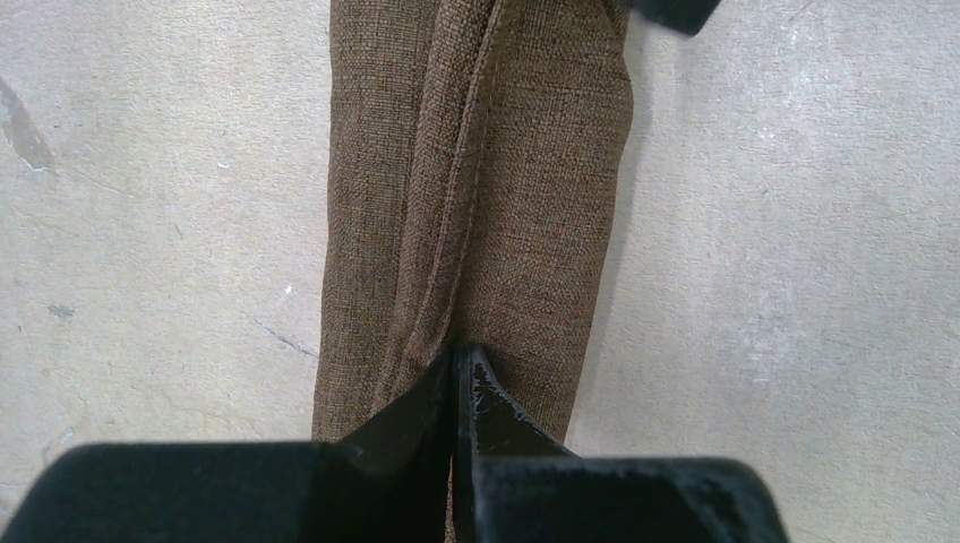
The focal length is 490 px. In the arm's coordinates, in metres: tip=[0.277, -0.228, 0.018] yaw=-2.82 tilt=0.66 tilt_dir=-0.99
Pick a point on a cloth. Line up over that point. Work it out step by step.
Cloth: at (481, 102)
Spot straight below the gripper: (468, 348)
Offset right in the picture ≈ 0.008 m
Offset up in the picture ≈ 0.072 m
Picture right, in the arm's axes = (cos(yaw), sin(yaw)) = (cos(-2.82), sin(-2.82)) = (-0.949, -0.316)
Picture up, in the arm's axes = (-sin(yaw), cos(yaw)) = (0.316, -0.949)
Move = offset right × picture right + offset up × picture up = 0.008 × (-0.949, -0.316) + 0.072 × (0.316, -0.949) = (0.015, -0.071) m
New position = tip + move = (0.277, -0.228) + (0.015, -0.071) = (0.292, -0.299) m
Distance to move = √(0.015² + (-0.071)²) = 0.073 m
Lined up to begin with (within 0.02 m)? 0.073 ≥ 0.02, so no
